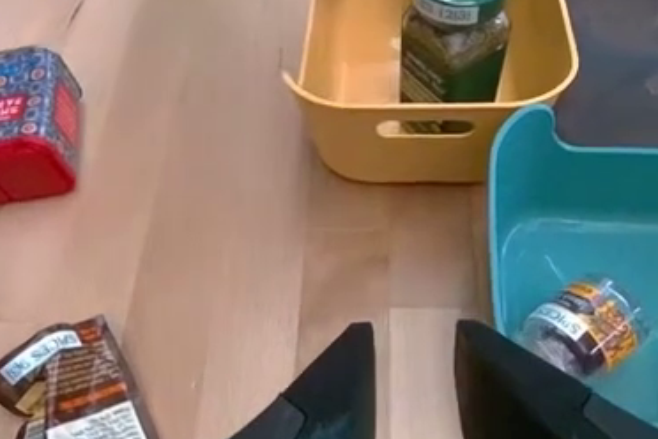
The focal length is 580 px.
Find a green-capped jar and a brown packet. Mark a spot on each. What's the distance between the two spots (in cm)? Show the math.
Green-capped jar: at (455, 22), depth: about 27.0 cm
Brown packet: at (101, 438), depth: about 26.5 cm
Gap in the image plane: about 25.6 cm
Depth gap = 27.0 - 26.5 = 0.5 cm
Distance = sqrt(gap in the image plane^2 + depth gap^2) = sqrt(25.6^2 + 0.5^2) = 25.6 cm
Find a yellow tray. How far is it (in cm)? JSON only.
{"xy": [345, 87], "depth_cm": 39.0}
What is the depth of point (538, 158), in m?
0.290
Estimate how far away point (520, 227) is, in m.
0.322
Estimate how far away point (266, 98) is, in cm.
39.4
